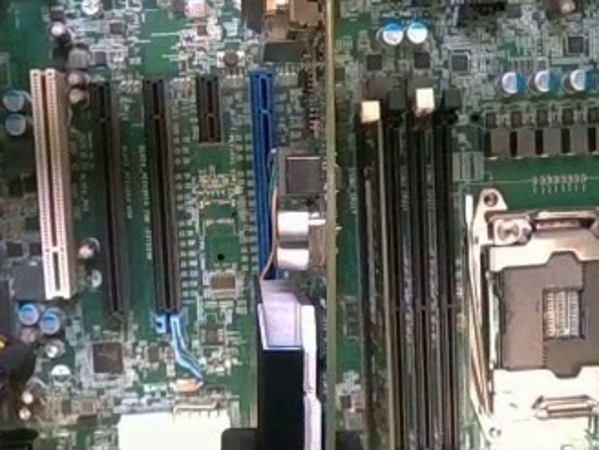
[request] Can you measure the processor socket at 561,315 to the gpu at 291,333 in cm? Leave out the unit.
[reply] 18.5
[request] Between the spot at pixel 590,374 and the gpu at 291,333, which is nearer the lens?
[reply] gpu at 291,333
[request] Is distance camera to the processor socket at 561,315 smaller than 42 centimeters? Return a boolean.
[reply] true
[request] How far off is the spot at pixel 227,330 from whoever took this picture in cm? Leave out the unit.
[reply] 28.4
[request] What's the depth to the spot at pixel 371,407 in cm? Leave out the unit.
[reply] 29.1
